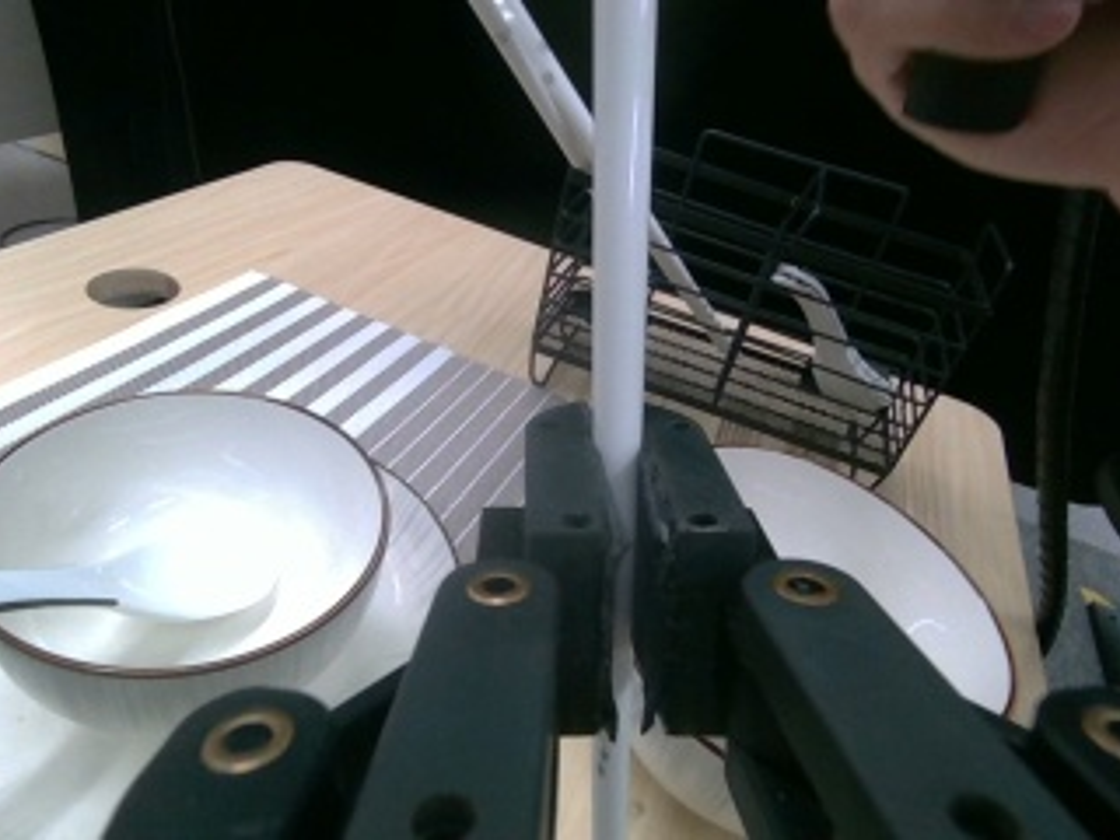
Q: Does a 30 millimetres opening suffice to grasp the handle @ (971, 96) across its width?
Options: No | Yes
A: Yes
Q: length the handle @ (971, 96) please
Options: 5 millimetres | 12 millimetres | 25 millimetres | 53 millimetres
A: 25 millimetres
